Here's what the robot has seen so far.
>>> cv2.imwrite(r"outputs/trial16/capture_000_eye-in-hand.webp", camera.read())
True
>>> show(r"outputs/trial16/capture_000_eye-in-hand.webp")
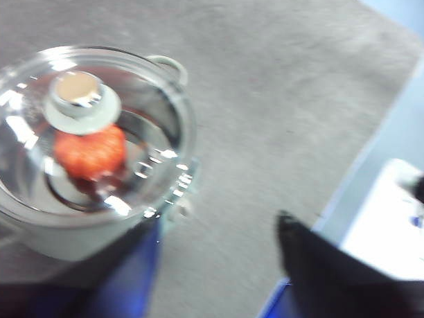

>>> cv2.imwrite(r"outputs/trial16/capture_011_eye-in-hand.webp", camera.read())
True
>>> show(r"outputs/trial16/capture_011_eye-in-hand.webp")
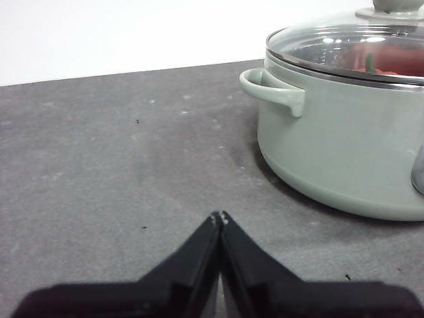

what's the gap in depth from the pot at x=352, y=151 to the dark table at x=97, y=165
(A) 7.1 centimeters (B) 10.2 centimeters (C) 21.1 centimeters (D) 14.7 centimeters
D

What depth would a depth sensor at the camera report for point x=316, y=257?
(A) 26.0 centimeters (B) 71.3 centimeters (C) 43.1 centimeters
A

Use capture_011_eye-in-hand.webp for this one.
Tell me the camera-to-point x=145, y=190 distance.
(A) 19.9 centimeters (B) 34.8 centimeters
B

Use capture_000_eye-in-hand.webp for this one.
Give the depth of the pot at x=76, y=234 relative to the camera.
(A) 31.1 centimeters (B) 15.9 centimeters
A

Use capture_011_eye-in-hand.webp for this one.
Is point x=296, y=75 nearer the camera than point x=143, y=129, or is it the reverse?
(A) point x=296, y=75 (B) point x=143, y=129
A

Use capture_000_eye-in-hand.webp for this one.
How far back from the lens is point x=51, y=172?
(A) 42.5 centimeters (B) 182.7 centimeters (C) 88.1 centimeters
A

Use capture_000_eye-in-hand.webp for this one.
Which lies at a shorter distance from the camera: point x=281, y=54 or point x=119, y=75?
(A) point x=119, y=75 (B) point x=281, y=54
A

